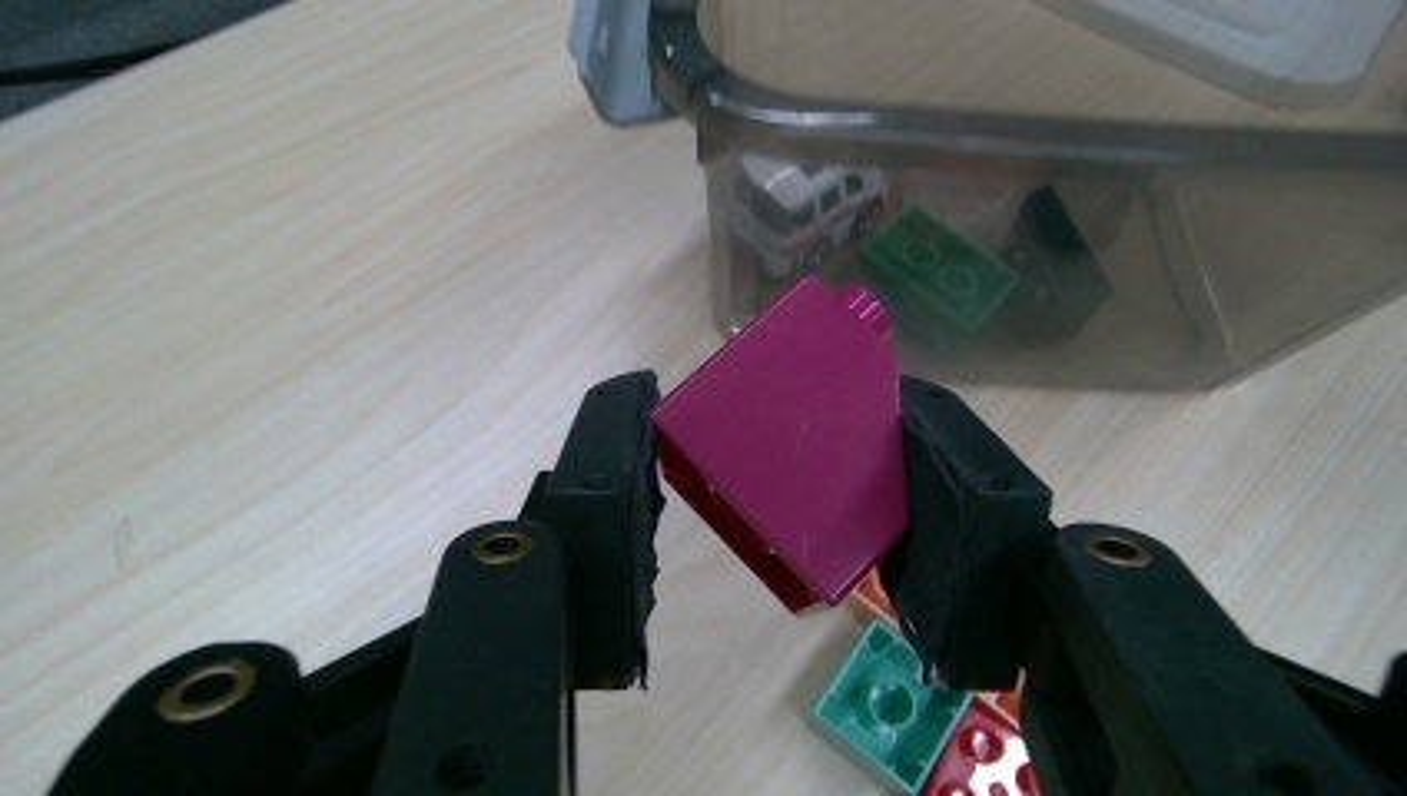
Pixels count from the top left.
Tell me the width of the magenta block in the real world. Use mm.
32
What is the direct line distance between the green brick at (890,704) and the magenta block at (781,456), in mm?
136
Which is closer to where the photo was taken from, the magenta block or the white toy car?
magenta block
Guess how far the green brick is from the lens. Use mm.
196
